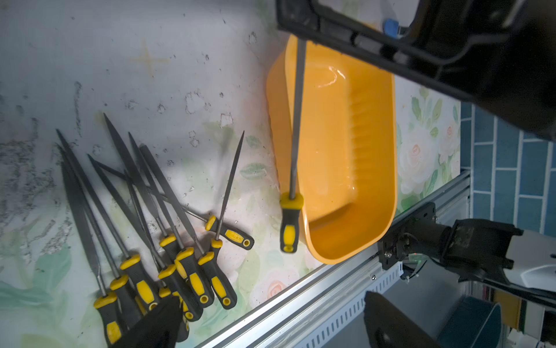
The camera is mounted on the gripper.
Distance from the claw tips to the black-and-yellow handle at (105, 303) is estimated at 18.1cm.
